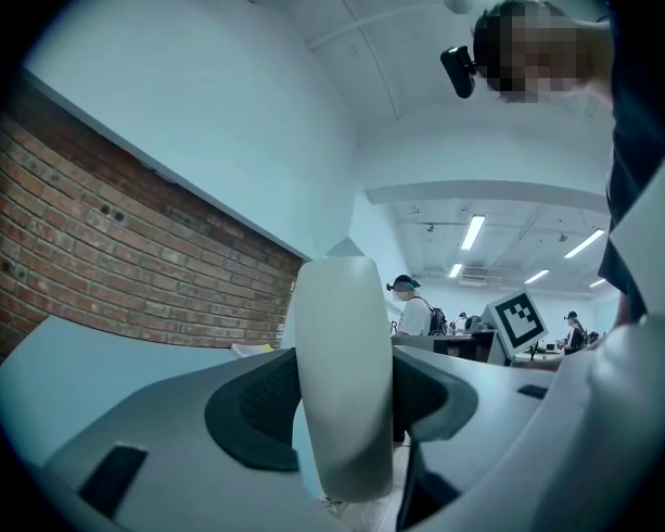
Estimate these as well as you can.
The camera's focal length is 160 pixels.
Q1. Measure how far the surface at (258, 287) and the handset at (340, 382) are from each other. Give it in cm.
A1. 97.4 centimetres

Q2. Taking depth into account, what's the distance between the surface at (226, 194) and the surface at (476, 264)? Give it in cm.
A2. 585.8 centimetres

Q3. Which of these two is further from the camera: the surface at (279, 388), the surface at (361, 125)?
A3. the surface at (361, 125)

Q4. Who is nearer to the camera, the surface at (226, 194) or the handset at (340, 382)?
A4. the handset at (340, 382)

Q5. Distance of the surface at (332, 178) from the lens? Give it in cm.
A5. 125.8 centimetres

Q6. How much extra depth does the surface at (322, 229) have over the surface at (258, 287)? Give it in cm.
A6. 26.7 centimetres

